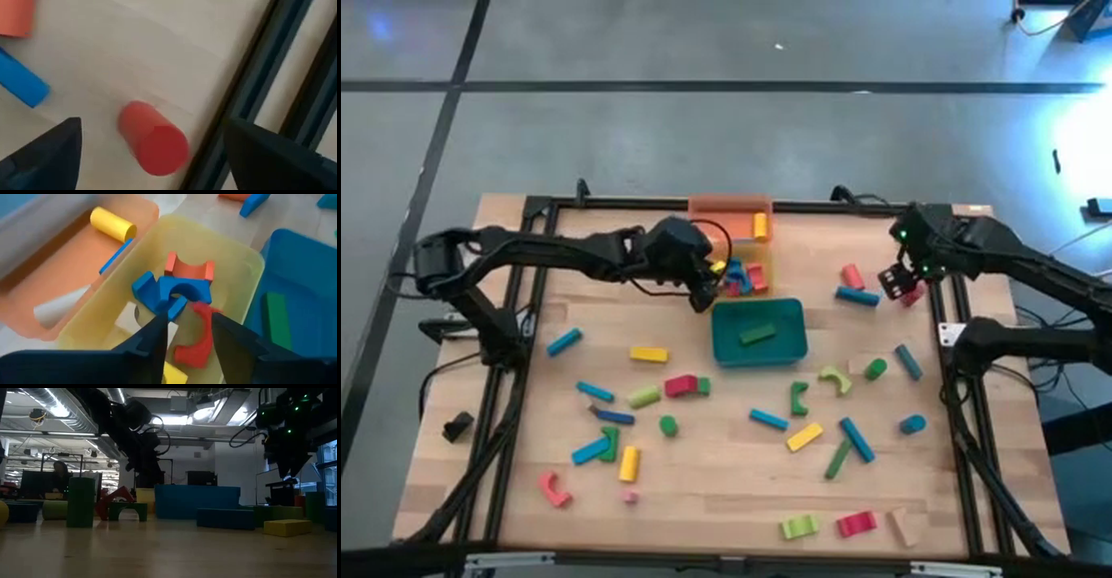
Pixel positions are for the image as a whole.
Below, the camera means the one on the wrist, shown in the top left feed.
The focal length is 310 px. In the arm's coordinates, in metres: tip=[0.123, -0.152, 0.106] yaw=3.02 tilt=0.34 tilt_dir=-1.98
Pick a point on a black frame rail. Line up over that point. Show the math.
Black frame rail: at (327, 76)
Spot straight below the gripper: (122, 104)
Error right in the image ≈ 0.151 m
Error up in the image ≈ 0.021 m
Image right, in the arm's axes = (cos(yaw), sin(yaw)) = (cos(3.02), sin(3.02)) = (-0.993, 0.121)
Image up, in the arm's axes = (-sin(yaw), cos(yaw)) = (-0.121, -0.993)
Move = error right × image right + error up × image up = 0.151 × (-0.993, 0.121) + 0.021 × (-0.121, -0.993) = (-0.152, -0.003) m
Target = tip + move = (0.123, -0.152) + (-0.152, -0.003) = (-0.029, -0.155) m
Length of the move = √((-0.152)² + (-0.003)²) = 0.152 m
Lined up already (within 0.02 m)? 0.152 ≥ 0.02, so no
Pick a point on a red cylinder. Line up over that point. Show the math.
Red cylinder: at (153, 138)
Spot straight below the gripper: (122, 104)
Error right in the image ≈ 0.012 m
Error up in the image ≈ -0.013 m
Image right, in the arm's axes = (cos(yaw), sin(yaw)) = (cos(3.02), sin(3.02)) = (-0.993, 0.121)
Image up, in the arm's axes = (-sin(yaw), cos(yaw)) = (-0.121, -0.993)
Move = error right × image right + error up × image up = 0.012 × (-0.993, 0.121) + (-0.013) × (-0.121, -0.993) = (-0.010, 0.014) m
Target = tip + move = (0.123, -0.152) + (-0.010, 0.014) = (0.113, -0.138) m
Length of the move = √((-0.010)² + 0.014²) = 0.017 m
Lined up already (within 0.02 m)? 0.017 < 0.02, so yes
